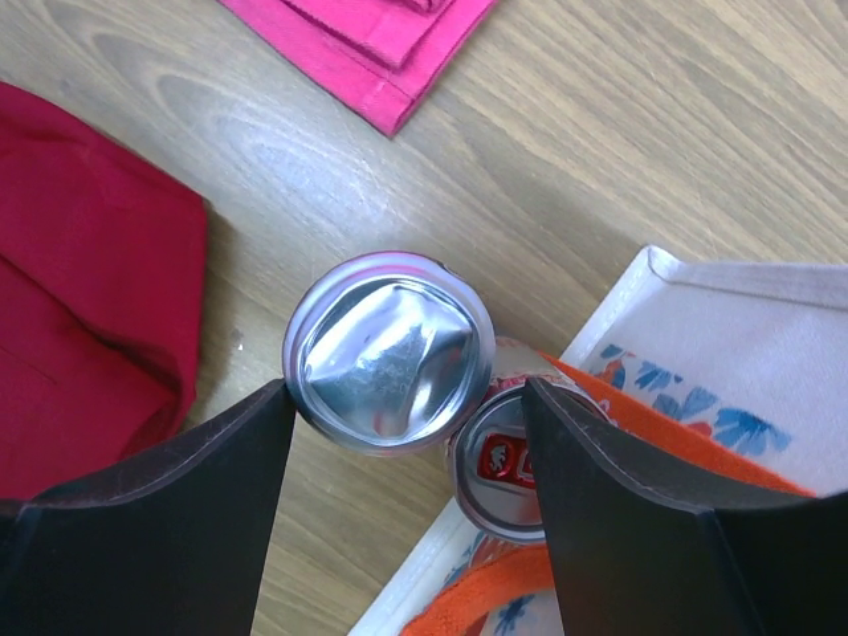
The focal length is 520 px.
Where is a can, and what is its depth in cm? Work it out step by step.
Pixel: (390, 341)
Opposite edges: (327, 435), (450, 272)
Size in the image = √((450 − 327)² + (435 − 272)²) = 204 px
Real size ≈ 5.3 cm
Distance from the camera = focal length × real size / size in the image = 520 × 5.3 / 204 = 13.5 cm
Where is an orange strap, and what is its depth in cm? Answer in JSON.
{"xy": [520, 573], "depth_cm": 15.9}
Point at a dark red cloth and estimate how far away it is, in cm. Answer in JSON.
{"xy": [104, 235], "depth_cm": 24.8}
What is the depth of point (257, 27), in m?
0.255
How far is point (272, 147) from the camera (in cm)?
26.6
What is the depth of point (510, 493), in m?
0.153
